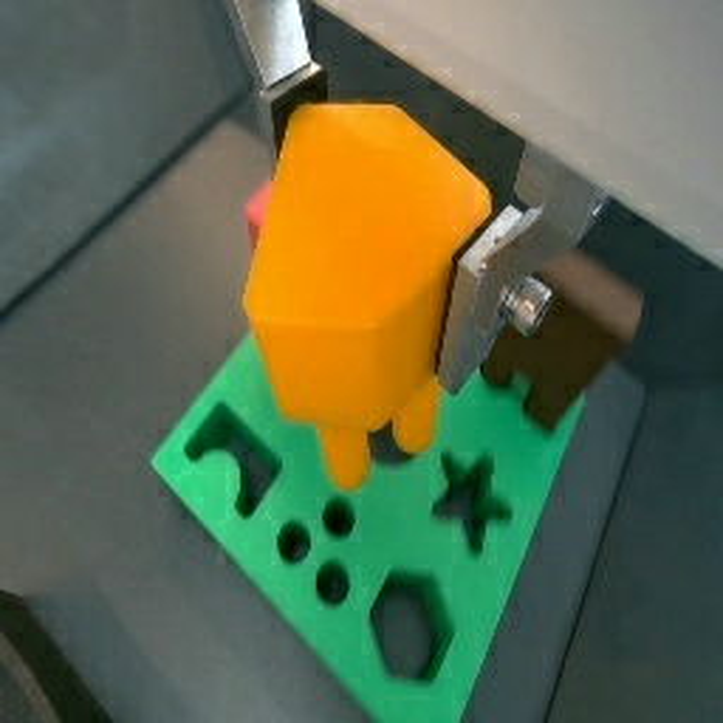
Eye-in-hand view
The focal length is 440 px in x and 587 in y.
Question: Which is nearest the camera out of the point at (80,605) and the point at (201,142)? Return JSON.
Answer: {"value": "point at (80,605)"}

Question: Of the point at (628,151) and the point at (249,563), which sits deeper in the scene? Return JSON.
Answer: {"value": "point at (249,563)"}

Question: Is the point at (365,617) less than 19 centimetres from the camera? Return JSON.
Answer: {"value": false}

